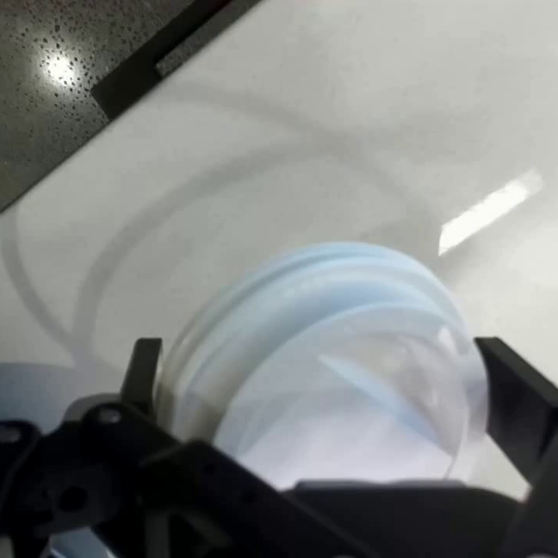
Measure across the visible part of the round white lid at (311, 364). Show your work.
Actual size ≈ 7.9 cm
Endpoints: (162, 372), (480, 356)
Apparent size = √((480 − 162)² + (372 − 356)²) = 318 px
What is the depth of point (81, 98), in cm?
103.2
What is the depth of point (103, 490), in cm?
11.5
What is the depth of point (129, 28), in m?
0.998
